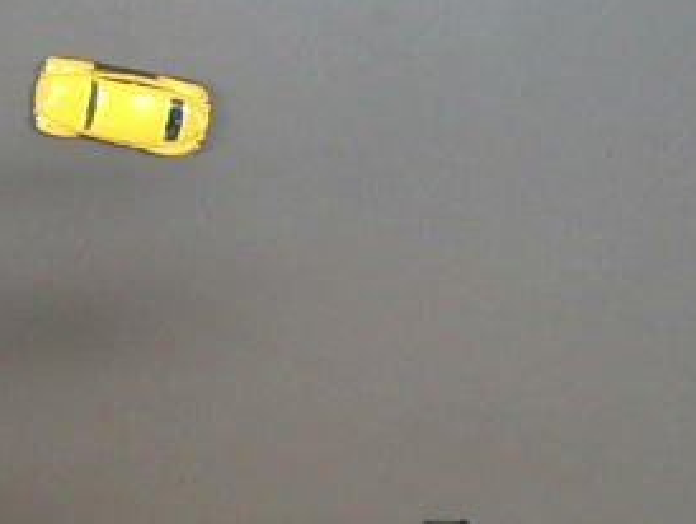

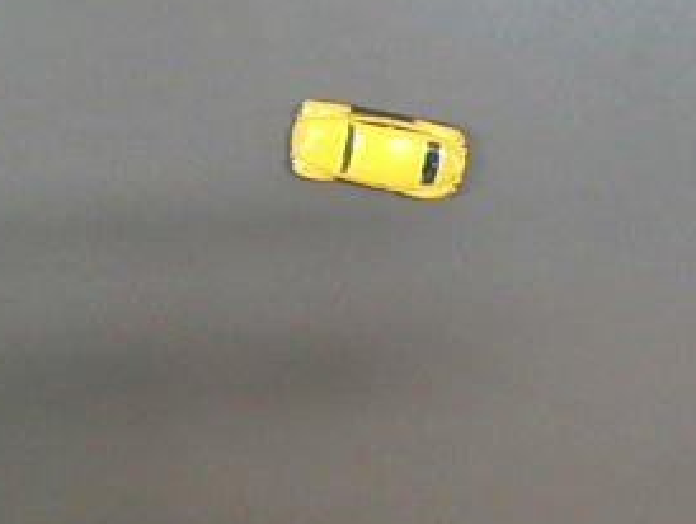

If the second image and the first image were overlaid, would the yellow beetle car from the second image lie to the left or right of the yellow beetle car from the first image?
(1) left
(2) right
2

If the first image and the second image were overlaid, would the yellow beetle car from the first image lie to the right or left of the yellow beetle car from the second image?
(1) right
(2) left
2

